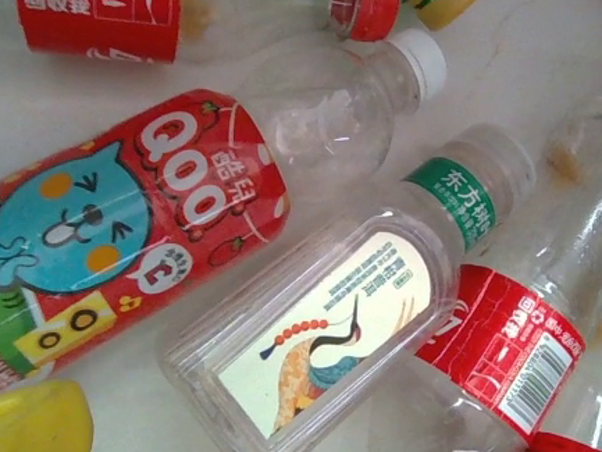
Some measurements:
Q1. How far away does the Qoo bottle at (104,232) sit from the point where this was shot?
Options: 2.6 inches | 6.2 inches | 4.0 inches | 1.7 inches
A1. 6.2 inches

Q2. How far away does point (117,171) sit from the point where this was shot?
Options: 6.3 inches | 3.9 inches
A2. 6.3 inches

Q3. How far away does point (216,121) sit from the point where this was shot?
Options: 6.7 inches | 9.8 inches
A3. 6.7 inches

